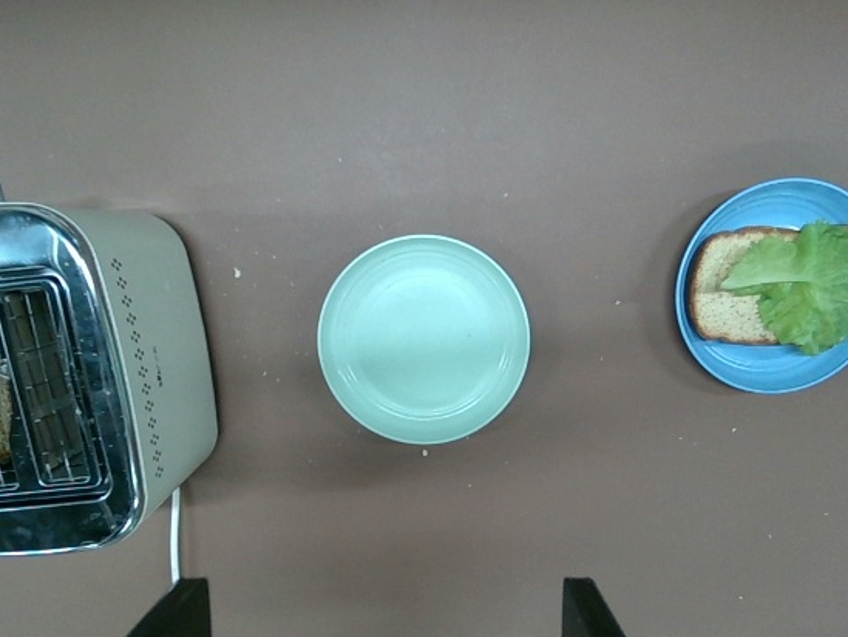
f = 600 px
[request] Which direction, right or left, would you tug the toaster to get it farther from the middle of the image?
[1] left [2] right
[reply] 1
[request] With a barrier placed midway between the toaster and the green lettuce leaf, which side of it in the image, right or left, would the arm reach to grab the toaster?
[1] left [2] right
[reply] 1
